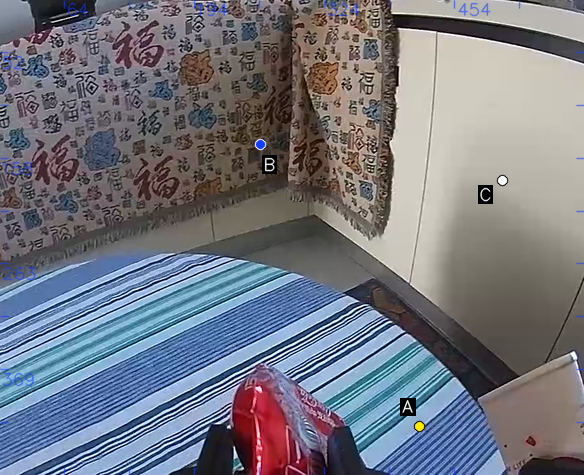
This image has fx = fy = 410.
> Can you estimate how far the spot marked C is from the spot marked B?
about 0.63 m
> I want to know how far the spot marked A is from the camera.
about 0.24 m
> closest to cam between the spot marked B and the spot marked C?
the spot marked C
